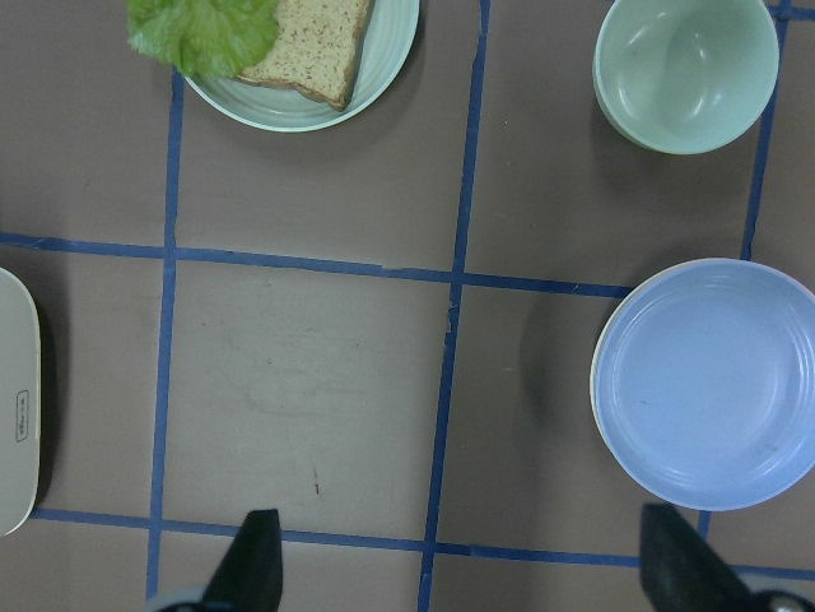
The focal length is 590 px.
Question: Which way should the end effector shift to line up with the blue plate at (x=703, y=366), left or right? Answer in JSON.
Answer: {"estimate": "right"}

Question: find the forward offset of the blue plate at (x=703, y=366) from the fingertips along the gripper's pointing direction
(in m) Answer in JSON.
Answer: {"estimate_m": 0.343}

